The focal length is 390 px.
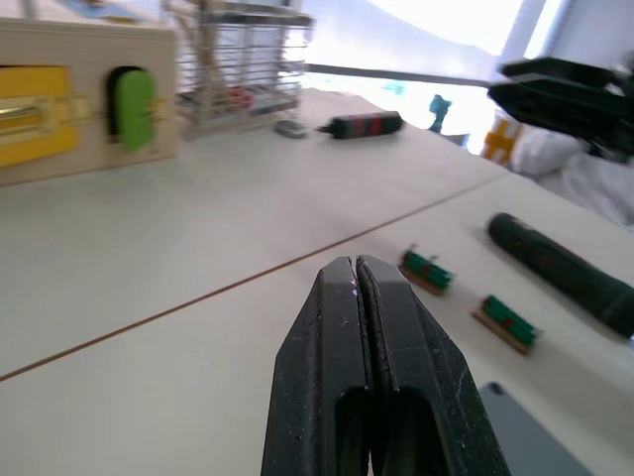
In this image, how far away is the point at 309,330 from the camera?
0.233ft

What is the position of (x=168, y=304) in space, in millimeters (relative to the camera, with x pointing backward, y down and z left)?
(-262, 46, 99)

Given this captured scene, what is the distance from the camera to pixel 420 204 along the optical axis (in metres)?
0.466

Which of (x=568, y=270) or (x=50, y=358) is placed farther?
(x=568, y=270)

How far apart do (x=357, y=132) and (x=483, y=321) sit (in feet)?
1.191

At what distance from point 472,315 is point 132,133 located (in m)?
0.353

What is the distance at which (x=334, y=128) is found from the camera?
571 millimetres

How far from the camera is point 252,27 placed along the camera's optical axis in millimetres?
455

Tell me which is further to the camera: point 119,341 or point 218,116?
point 218,116

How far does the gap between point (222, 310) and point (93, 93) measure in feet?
0.763

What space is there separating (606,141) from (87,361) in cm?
35.9

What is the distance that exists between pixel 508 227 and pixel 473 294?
0.389 ft

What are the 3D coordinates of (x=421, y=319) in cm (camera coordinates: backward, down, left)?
(-7.1, 1.5, -1.9)

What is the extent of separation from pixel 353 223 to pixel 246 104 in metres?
0.245

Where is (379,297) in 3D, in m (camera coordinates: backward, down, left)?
(-0.074, 0.011, -0.012)

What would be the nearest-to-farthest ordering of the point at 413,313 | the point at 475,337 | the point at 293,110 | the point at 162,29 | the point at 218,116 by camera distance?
the point at 413,313
the point at 475,337
the point at 162,29
the point at 218,116
the point at 293,110

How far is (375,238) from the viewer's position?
384 millimetres

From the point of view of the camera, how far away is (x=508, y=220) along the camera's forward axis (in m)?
0.424

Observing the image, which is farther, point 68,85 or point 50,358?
point 68,85

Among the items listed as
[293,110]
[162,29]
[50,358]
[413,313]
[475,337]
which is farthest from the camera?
[293,110]

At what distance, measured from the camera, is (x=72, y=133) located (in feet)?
1.124

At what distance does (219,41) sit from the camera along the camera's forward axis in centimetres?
44.1

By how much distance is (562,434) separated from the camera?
24.3 centimetres
